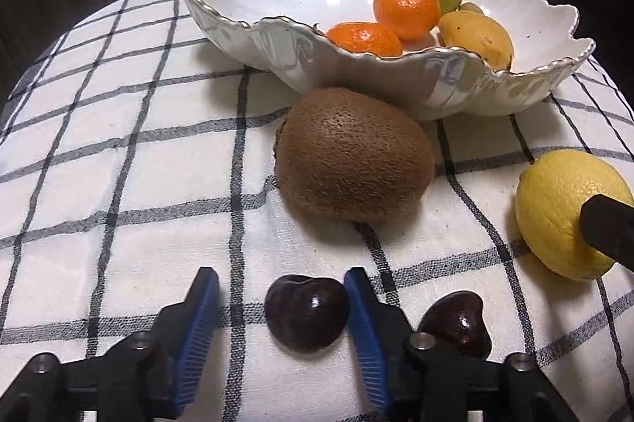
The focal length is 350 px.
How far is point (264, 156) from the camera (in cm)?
17.0
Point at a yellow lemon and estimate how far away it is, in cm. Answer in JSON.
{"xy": [566, 211], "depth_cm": 9.9}
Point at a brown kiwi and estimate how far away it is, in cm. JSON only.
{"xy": [354, 155], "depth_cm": 11.4}
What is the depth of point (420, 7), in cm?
19.4
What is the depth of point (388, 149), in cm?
11.5
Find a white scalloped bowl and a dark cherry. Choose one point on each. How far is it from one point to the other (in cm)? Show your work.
White scalloped bowl: pixel (448, 82), depth ≈ 11.7 cm
Dark cherry: pixel (307, 313), depth ≈ 10.2 cm
Gap across the image ≈ 9.7 cm
Depth gap = 11.7 - 10.2 = 1.5 cm
Distance = √(gap across the image² + depth gap²) = √(9.7² + 1.5²) = 9.8 cm
